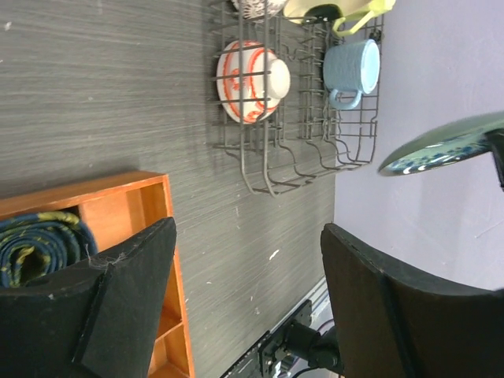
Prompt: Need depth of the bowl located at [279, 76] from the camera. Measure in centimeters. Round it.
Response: It's about 40 cm away.

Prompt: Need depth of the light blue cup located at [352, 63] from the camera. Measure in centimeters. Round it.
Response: It's about 59 cm away.

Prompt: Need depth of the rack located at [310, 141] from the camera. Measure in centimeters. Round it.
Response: It's about 64 cm away.

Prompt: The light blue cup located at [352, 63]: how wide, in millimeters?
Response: Roughly 115 mm.

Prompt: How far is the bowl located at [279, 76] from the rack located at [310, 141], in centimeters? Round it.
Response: It's about 26 cm.

